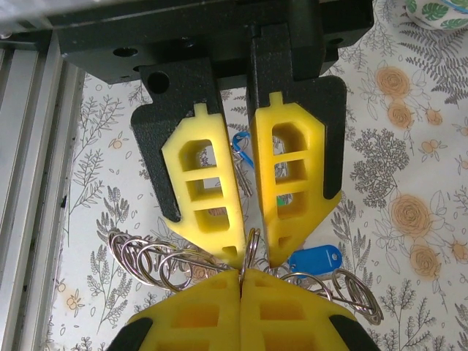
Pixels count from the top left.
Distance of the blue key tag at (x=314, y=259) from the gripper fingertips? 15.7 cm
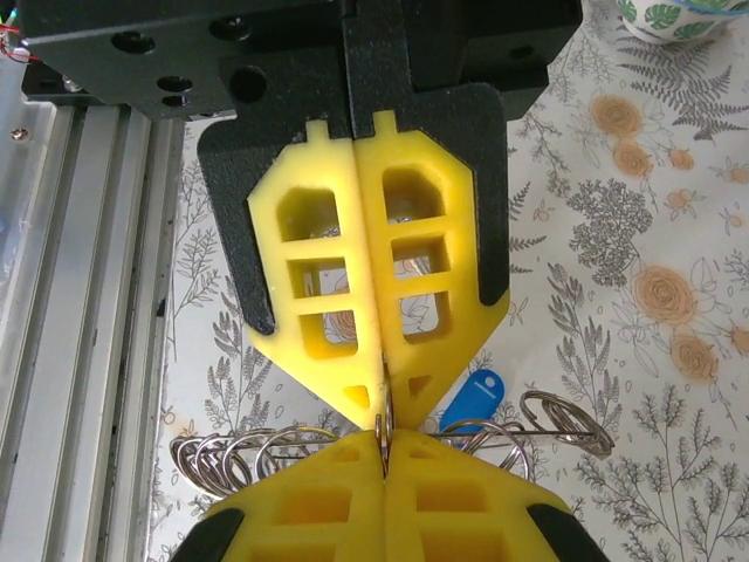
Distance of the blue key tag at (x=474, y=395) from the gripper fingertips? 16.8 cm
